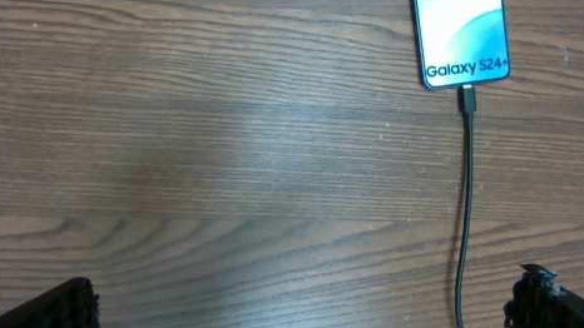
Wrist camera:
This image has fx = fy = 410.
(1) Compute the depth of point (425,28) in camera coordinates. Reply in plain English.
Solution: Seen from the camera, point (425,28) lies at a depth of 321 mm.
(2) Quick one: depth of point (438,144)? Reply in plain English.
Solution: The camera's distance to point (438,144) comes out to 337 mm.
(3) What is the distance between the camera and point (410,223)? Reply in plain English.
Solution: The range from the camera to point (410,223) is 338 mm.
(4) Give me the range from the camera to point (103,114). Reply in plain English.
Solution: The z-distance from the camera to point (103,114) is 302 mm.
